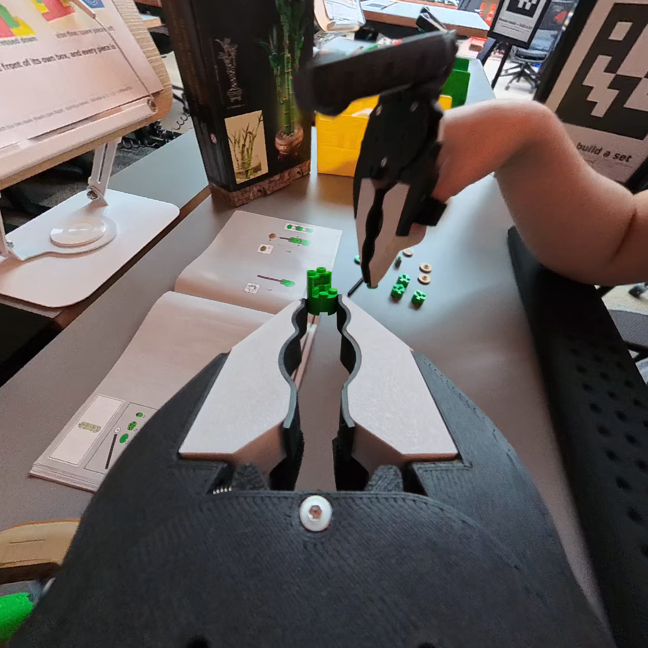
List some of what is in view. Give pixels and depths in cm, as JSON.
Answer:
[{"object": "small green brick assembly", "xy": [320, 291], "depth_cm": 13.7}, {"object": "black-and-white marker board", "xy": [610, 66], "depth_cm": 45.5}, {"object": "dark set box", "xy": [245, 98], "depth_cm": 36.2}, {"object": "open instruction booklet", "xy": [196, 336], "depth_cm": 28.2}, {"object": "green bin", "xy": [457, 82], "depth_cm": 68.6}, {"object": "yellow bin", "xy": [336, 143], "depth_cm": 49.3}]

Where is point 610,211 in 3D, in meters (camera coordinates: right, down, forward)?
(0.313, -0.122, 0.297)

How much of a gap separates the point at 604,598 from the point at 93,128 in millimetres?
554

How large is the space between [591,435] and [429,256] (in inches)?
10.82

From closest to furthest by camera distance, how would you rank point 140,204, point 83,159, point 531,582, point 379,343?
point 531,582
point 379,343
point 140,204
point 83,159

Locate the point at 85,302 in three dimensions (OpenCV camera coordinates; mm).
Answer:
(-271, -24, 310)

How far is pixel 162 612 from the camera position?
0.130ft

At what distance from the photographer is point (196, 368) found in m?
0.264

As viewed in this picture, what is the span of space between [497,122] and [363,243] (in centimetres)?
14.8

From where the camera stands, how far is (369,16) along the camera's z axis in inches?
55.85

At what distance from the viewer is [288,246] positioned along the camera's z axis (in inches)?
15.59

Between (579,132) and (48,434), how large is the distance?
0.903 meters

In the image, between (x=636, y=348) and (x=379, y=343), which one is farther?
(x=636, y=348)

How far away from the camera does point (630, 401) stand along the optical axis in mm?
264

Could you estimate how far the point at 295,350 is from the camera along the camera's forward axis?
0.350 ft

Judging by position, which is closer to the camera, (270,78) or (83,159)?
(270,78)

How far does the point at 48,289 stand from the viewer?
0.307m

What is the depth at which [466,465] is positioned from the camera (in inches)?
2.42
